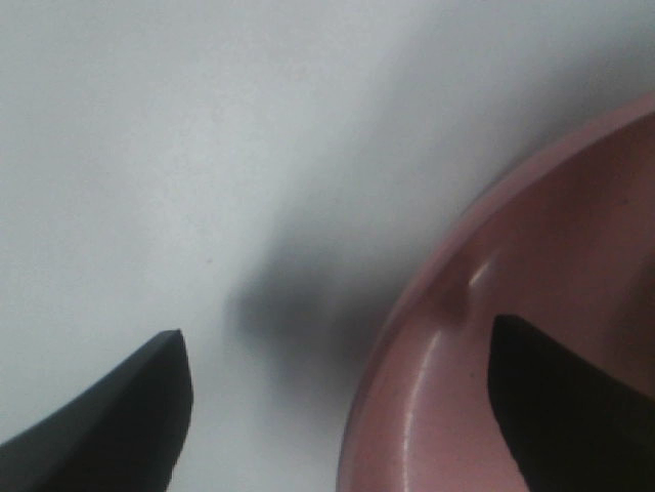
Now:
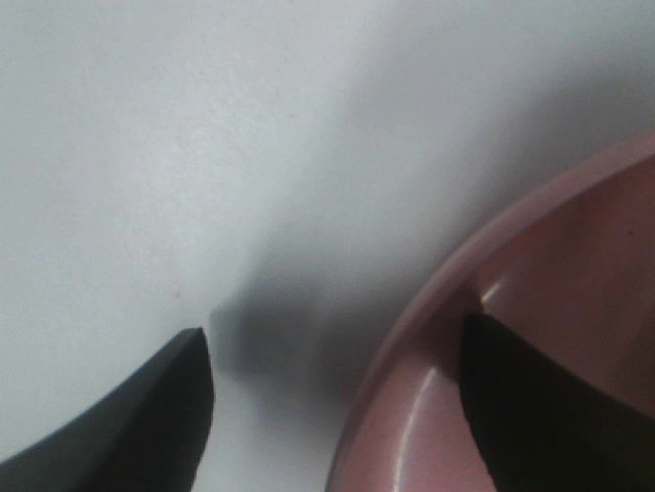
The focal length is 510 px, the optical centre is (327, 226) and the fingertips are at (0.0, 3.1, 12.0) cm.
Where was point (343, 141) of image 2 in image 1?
[362, 117]
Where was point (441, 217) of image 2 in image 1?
[451, 188]
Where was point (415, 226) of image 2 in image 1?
[426, 196]
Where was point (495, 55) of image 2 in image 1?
[503, 38]
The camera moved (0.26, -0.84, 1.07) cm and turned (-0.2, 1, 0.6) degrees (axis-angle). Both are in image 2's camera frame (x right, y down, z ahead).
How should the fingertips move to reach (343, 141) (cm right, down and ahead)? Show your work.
Match in image 1: (362, 117)
Lens distortion: small
With the camera's turn undone = (362, 117) rotated by (0.2, -1, -0.6) degrees = (352, 115)
Shift in y = 115 - 141 = -26 px
Pixels from centre = 115 - 226 = -111 px
Depth = (focal length * move down - pixels from centre * move ahead) / shift = (510 * (-0.84) - (-111) * 1.07) / (-26) = (-428.4 - (-118.77)) / (-26) = -309.63 / (-26) = 11.9 cm
Right of the camera = (x - centre x) * depth / focal length = (343 - 327) * 11.9 / 510 = 0.4 cm
Down from the camera = (y - centre y) * depth / focal length = (141 - 226) * 11.9 / 510 = -2.0 cm
From the fingertips = (right, down, depth) - fingertips = (0.4, -2.0, 11.9) - (0.0, 3.1, 12.0) = (0.4, -5.1, -0.1) cm
Would closing now pinch that exact spot? no
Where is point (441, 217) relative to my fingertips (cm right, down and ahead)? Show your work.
Match in image 1: (451, 188)
Lens distortion: small
With the camera's turn undone = (451, 188) rotated by (0.2, -1, -0.6) degrees = (441, 185)
Shift in y = 185 - 217 = -32 px
Pixels from centre = 185 - 226 = -41 px
Depth = (focal length * move down - pixels from centre * move ahead) / shift = (510 * (-0.84) - (-41) * 1.07) / (-32) = (-428.4 - (-43.87)) / (-32) = -384.53 / (-32) = 12.0 cm
Right of the camera = (x - centre x) * depth / focal length = (441 - 327) * 12.0 / 510 = 2.7 cm
Down from the camera = (y - centre y) * depth / focal length = (217 - 226) * 12.0 / 510 = -0.2 cm
From the fingertips = (right, down, depth) - fingertips = (2.7, -0.2, 12.0) - (0.0, 3.1, 12.0) = (2.7, -3.3, 0.0) cm
Would closing now pinch that exact spot? no
